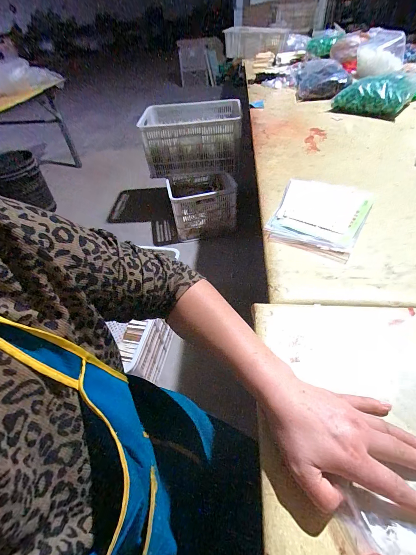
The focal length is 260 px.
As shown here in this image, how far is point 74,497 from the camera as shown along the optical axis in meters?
0.236

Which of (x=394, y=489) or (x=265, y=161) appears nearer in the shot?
(x=394, y=489)

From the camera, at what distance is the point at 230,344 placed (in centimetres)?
32.4

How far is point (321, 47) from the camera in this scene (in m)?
1.698

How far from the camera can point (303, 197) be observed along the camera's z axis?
0.628 metres

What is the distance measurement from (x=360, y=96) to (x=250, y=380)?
3.991ft

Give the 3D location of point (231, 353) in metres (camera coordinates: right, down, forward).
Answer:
(0.028, 0.092, 0.319)

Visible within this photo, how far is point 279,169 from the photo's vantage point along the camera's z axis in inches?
31.49

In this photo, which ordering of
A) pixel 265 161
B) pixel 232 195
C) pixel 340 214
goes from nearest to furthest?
1. pixel 340 214
2. pixel 265 161
3. pixel 232 195

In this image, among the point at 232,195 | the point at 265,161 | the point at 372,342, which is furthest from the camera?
the point at 232,195

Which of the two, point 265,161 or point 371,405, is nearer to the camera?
point 371,405

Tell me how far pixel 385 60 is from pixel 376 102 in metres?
0.741

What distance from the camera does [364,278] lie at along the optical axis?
0.465 metres

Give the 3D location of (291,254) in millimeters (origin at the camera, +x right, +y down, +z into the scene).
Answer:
(164, -45, 517)

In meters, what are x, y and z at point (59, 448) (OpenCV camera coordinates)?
(-0.129, 0.148, 0.229)

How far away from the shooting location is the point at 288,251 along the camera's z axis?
20.60 inches

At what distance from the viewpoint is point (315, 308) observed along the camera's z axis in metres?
0.421

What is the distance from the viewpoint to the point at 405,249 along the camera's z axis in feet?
1.652

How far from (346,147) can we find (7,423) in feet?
3.335

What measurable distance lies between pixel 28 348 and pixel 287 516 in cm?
28.7

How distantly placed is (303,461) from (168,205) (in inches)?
82.44

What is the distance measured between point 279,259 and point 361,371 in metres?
0.233

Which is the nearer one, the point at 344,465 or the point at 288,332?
the point at 344,465
